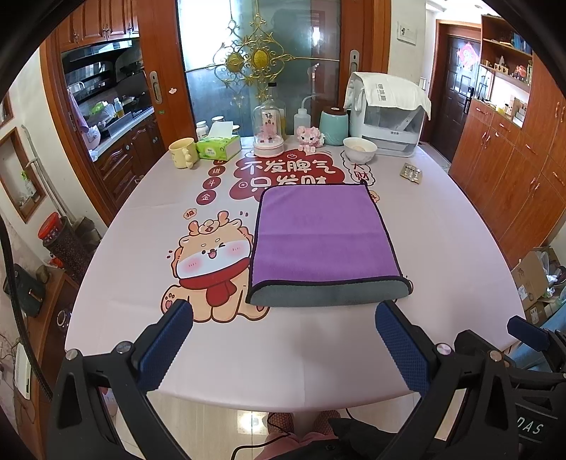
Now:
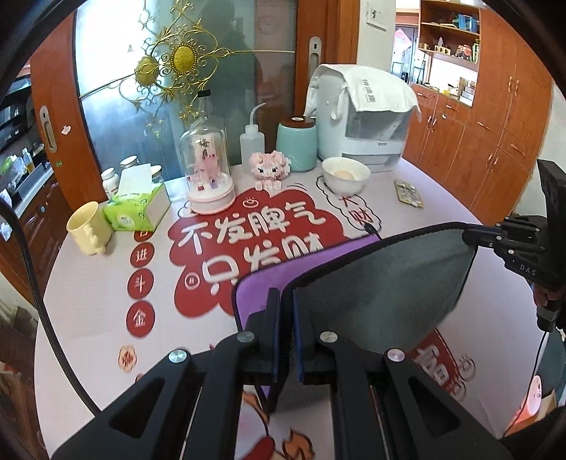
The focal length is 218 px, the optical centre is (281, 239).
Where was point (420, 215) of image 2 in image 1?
[411, 186]
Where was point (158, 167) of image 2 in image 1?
[237, 126]
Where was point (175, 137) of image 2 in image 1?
[251, 110]
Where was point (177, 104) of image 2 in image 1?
[255, 88]
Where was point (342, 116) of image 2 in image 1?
[362, 109]
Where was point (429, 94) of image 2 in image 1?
[486, 111]
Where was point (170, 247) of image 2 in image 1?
[235, 169]
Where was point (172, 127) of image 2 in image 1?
[250, 102]
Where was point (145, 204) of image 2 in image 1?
[225, 143]
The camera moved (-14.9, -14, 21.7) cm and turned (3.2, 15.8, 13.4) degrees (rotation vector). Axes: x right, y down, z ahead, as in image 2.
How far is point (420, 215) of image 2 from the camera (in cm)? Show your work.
Match in image 1: (411, 186)
Lens distortion: too large to triangulate
Estimated depth ≈ 45.7 cm
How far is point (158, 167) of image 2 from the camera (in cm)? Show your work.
Match in image 1: (237, 126)
Lens distortion: too large to triangulate
Estimated depth ≈ 46.8 cm
